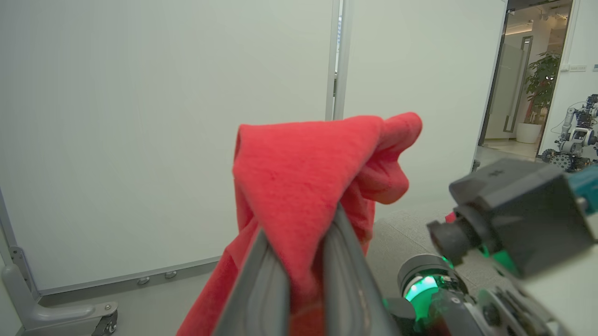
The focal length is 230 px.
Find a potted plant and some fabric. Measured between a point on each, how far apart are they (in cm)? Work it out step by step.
Potted plant: at (542, 88), depth ≈ 358.5 cm
Fabric: at (308, 177), depth ≈ 7.9 cm
Difference across the image ≈ 420.4 cm
Depth difference = 358.5 - 7.9 = 350.6 cm
Total distance = √(difference across the image² + depth difference²) = √(420.4² + 350.6²) = 547.4 cm
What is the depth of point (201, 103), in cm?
69.1
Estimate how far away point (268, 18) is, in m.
0.711
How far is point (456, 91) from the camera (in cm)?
114.8
